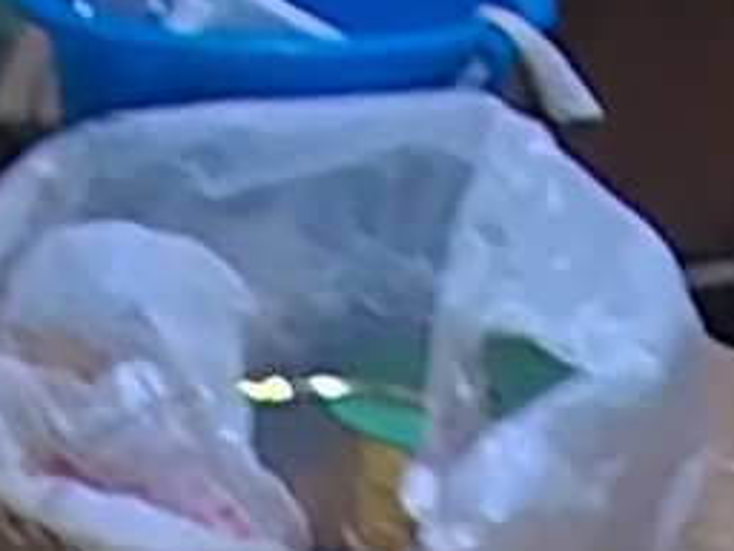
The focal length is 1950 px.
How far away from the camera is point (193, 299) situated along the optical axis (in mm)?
630

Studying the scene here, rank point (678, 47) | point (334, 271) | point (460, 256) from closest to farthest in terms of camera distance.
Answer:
point (460, 256), point (334, 271), point (678, 47)

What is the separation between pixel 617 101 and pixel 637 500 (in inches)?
21.10

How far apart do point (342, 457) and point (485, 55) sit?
189 mm

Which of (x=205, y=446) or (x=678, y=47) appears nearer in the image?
(x=205, y=446)

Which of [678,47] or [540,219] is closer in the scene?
[540,219]

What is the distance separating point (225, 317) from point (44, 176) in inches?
3.10

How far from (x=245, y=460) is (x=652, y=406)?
130 mm

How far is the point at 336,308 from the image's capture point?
0.70 meters

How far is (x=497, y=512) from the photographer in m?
0.49

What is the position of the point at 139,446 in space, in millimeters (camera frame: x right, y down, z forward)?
(-67, 50, 573)

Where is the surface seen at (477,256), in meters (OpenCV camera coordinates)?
(0.031, -0.005, 0.562)

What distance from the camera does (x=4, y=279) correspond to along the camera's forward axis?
2.096ft

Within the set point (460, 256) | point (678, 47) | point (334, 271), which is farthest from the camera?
point (678, 47)

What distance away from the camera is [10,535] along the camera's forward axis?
752mm

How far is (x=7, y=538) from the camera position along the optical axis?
28.90 inches

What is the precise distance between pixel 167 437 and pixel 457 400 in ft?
0.28

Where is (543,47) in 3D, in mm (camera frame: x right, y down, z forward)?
(66, -86, 758)

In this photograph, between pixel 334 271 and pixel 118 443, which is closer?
pixel 118 443

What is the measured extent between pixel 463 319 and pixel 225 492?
91 millimetres

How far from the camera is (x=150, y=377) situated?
58.2cm

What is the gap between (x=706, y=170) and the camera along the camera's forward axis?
1.12 meters

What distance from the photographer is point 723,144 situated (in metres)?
1.12
